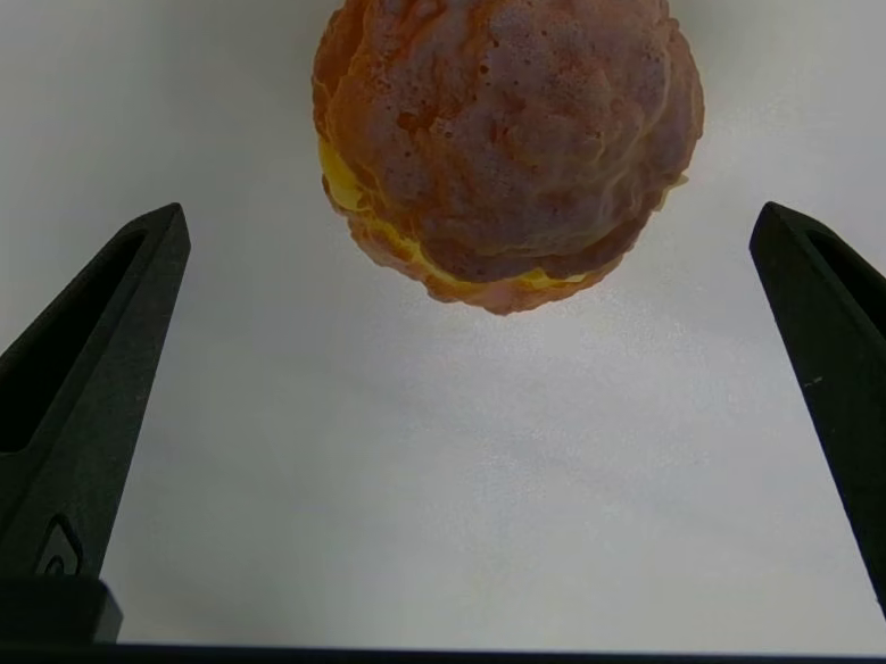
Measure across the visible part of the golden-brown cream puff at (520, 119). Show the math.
Physical size ≈ 6.6 cm
Endpoints: (337, 9), (661, 205)
Size in pixels = √((661 - 337)² + (205 - 9)²) = 379 px
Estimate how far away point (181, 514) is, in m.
0.226
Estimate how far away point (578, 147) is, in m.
0.111
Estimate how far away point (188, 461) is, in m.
0.217
